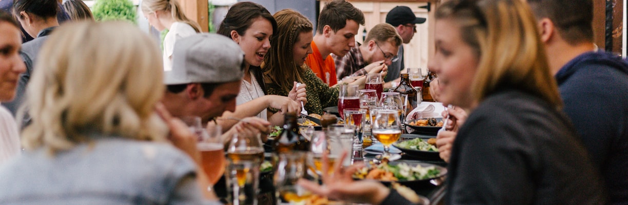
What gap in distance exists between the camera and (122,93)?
95 centimetres

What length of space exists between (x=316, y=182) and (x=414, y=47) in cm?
811

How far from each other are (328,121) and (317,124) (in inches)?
30.8

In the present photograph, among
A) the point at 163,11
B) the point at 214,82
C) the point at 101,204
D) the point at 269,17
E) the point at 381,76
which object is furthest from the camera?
the point at 163,11

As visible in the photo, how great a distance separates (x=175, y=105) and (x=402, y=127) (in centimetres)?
159

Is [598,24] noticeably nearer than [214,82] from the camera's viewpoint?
No

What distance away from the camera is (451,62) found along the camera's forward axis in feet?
4.01

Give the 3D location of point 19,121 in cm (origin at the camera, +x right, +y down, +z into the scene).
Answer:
(-62, 4, 118)

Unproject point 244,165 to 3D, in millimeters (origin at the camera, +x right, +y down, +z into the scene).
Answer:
(-157, 143, 1270)

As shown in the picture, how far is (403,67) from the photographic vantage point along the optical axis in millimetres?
8016

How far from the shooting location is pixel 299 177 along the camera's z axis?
1.27 meters

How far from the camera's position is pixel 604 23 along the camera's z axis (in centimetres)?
450

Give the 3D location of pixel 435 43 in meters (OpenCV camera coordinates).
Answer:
(0.28, -0.14, 1.29)

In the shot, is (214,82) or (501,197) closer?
(501,197)

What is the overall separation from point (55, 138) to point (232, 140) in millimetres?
672

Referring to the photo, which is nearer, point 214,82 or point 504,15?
point 504,15

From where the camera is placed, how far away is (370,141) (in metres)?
2.64

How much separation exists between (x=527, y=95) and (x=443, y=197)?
1.89 feet

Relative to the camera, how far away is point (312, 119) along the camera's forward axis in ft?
10.4

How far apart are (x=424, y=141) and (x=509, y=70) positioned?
1.25 metres

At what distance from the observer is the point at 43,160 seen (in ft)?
3.05

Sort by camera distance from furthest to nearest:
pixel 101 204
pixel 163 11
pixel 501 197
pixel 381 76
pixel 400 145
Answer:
pixel 163 11 → pixel 381 76 → pixel 400 145 → pixel 501 197 → pixel 101 204

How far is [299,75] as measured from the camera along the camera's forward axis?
3.90 metres
